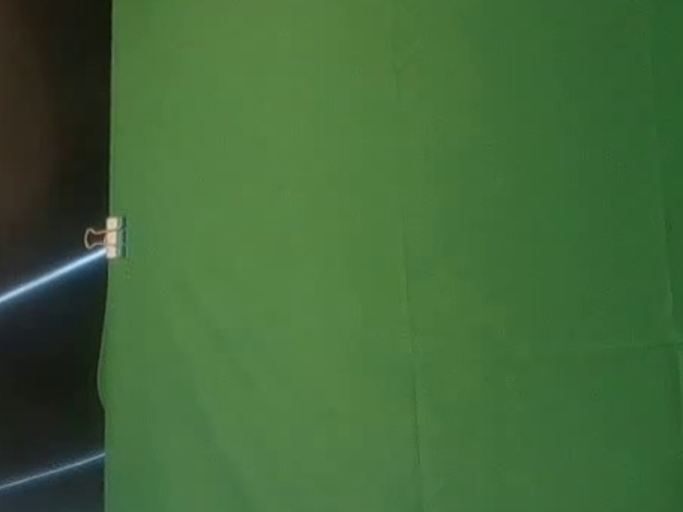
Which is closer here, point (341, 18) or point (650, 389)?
point (650, 389)

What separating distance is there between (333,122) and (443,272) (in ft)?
0.47

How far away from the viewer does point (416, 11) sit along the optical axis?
893 millimetres

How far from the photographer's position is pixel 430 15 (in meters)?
0.89

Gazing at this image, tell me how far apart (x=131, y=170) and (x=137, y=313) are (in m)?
0.11

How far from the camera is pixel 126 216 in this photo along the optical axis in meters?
1.07

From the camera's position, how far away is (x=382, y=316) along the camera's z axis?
0.90 m

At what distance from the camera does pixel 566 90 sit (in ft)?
2.67

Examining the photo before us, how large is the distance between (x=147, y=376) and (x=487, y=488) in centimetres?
32.5

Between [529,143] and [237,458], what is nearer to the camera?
[529,143]

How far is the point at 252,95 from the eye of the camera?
0.99 m

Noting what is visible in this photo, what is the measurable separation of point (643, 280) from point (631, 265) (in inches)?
0.47

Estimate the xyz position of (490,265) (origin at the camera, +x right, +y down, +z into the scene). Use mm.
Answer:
(92, 6, 843)

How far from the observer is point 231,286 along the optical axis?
39.05 inches

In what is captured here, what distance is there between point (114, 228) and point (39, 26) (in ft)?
2.54

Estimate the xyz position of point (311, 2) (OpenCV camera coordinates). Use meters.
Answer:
(-0.021, -0.176, 0.955)

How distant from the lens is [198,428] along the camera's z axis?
39.56 inches

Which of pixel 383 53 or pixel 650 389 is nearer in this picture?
pixel 650 389

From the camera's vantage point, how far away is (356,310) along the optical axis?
0.91 metres

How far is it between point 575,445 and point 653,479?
53 mm

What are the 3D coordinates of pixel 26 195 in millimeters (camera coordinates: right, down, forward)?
(-402, -76, 1742)
